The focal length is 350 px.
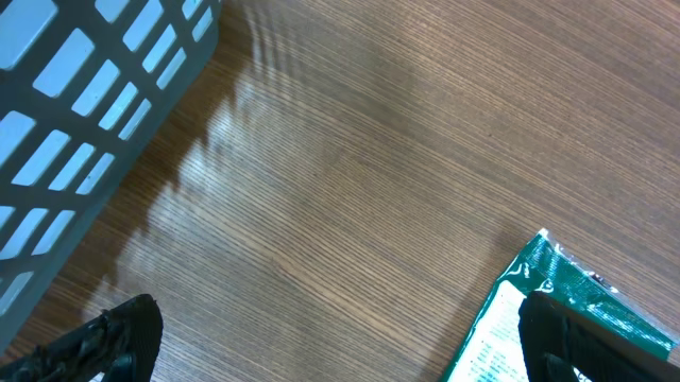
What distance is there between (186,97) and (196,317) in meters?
0.157

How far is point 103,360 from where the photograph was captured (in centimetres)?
7.0

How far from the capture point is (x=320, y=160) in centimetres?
25.6

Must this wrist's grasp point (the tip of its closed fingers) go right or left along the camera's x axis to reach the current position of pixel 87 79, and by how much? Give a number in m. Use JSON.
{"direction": "left", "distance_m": 0.105}

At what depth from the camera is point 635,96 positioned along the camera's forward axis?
0.292 m

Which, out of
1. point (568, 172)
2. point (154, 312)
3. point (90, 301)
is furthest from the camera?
point (568, 172)

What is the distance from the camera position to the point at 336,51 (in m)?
0.272

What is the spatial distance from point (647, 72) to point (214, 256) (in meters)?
0.389

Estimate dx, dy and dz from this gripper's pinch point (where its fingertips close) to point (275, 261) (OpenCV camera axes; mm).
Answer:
(-44, 15, 145)

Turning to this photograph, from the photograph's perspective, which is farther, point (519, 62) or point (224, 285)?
point (519, 62)

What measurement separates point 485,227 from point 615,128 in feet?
0.482

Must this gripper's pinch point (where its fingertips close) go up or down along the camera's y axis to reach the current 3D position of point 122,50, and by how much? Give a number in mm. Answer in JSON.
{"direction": "up", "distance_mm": 97}

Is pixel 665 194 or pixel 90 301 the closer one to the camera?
pixel 90 301

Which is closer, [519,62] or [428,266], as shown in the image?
[428,266]

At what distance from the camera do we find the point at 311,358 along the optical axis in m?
0.232

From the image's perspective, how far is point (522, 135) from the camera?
0.275 m

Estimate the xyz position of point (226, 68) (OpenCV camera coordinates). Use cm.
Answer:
(-8.7, -9.4, 26.1)

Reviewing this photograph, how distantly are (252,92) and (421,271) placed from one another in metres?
0.182

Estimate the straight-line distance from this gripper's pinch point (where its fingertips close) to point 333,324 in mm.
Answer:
153

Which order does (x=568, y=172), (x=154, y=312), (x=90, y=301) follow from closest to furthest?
(x=154, y=312) < (x=90, y=301) < (x=568, y=172)

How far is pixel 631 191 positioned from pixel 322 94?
261mm

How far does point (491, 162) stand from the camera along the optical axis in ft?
0.881

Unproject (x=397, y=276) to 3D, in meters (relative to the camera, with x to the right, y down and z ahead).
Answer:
(0.041, 0.061, 0.247)

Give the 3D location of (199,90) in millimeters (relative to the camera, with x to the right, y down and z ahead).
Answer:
(-105, -75, 256)

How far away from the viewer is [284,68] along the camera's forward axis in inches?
10.44

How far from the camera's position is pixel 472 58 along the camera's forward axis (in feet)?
0.927

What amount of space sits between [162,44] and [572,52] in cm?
31.7
